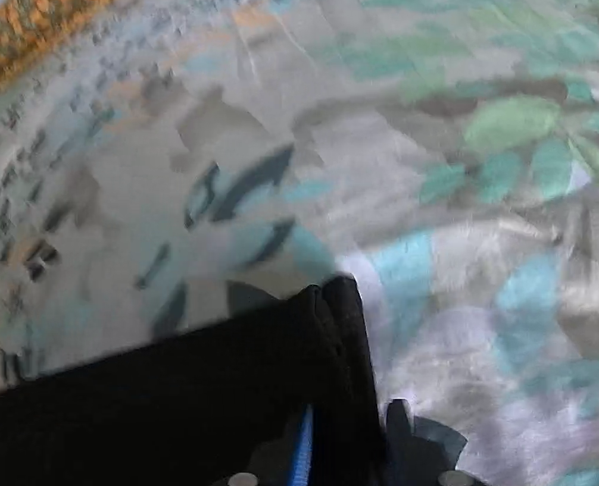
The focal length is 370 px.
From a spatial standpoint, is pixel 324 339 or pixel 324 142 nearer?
pixel 324 339

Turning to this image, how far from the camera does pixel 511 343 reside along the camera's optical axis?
116 mm

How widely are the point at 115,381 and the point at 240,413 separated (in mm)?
78

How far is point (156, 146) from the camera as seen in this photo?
0.261 meters

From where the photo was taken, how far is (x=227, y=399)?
0.127m

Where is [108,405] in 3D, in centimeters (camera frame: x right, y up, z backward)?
(-9.6, -7.2, -14.8)

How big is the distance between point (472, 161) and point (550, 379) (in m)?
0.104

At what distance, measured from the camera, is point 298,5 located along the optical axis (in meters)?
0.300

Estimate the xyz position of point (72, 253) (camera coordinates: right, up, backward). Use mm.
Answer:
(-173, 1, -244)

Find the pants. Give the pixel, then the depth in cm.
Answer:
[132, 433], 13.5 cm

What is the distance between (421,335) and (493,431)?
0.151ft

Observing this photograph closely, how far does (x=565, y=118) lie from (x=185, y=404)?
0.231 metres

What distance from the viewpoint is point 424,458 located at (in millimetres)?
73

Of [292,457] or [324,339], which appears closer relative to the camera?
[292,457]

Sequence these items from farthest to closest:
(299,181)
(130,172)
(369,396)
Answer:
(130,172)
(299,181)
(369,396)

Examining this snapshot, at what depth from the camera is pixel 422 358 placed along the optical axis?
4.98 inches

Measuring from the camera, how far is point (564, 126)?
0.150m

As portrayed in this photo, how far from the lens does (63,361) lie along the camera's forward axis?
0.644 ft
